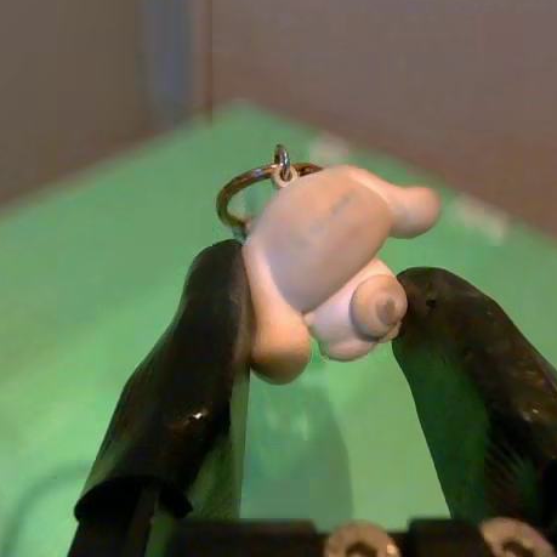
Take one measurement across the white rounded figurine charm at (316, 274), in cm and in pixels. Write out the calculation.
True span ≈ 3.0 cm
Edge pixels: (244, 255), (406, 299)
Span in the image = √((406 − 244)² + (299 − 255)²) = 168 px
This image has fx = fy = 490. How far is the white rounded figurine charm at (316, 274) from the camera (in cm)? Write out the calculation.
Distance from the camera = focal length × true span / span in the image = 490 × 3.0 / 168 = 8.8 cm
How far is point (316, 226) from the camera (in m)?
0.084
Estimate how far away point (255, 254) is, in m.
0.088
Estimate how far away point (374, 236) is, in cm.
8.7
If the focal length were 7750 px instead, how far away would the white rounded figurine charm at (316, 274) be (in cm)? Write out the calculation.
Distance from the camera = focal length × true span / span in the image = 7750 × 3.0 / 168 = 138.4 cm
